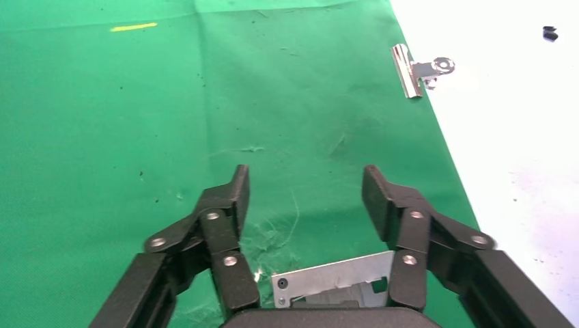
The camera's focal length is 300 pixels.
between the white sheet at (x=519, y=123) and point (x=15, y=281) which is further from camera the white sheet at (x=519, y=123)
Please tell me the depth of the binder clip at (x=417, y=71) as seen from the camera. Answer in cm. approx. 31.7 cm
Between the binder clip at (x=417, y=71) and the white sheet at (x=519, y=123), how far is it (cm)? approx. 11.7 cm
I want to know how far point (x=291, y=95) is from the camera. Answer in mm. approx. 299 mm
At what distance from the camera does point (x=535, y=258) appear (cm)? approx. 25.3 cm
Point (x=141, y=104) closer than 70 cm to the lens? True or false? true
